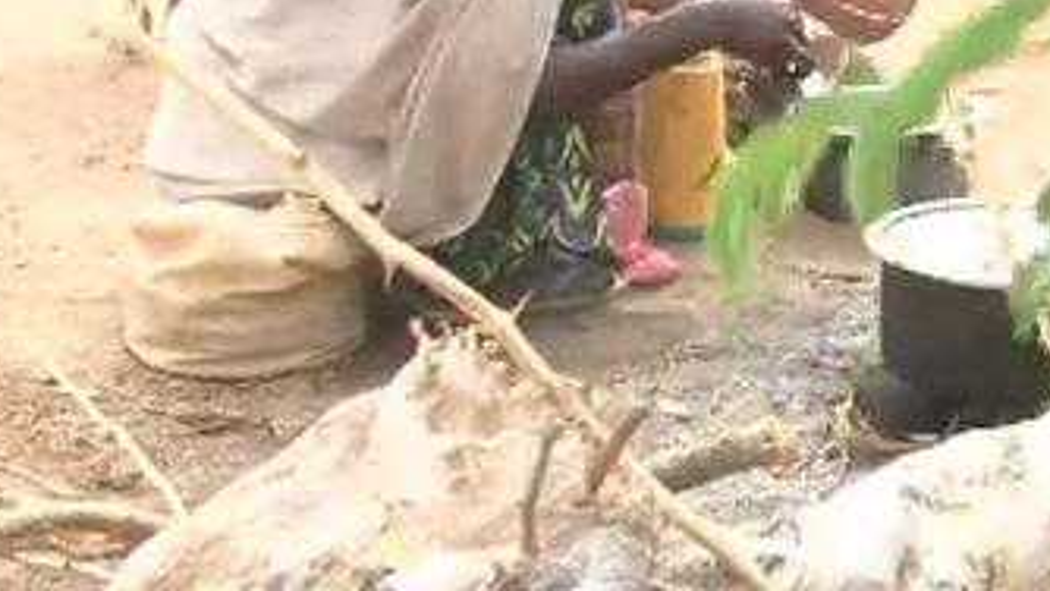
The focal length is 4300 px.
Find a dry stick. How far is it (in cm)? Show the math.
Position in the image: (117, 435)
Opposite edges: (39, 353), (187, 513)
Size in pixels = √((187 - 39)² + (513 - 353)²) = 218 px
Real size ≈ 22.2 cm
Distance = focal length × real size / size in pixels = 4300 × 22.2 / 218 = 437.9 cm
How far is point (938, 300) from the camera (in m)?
6.271
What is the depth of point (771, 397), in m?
6.744
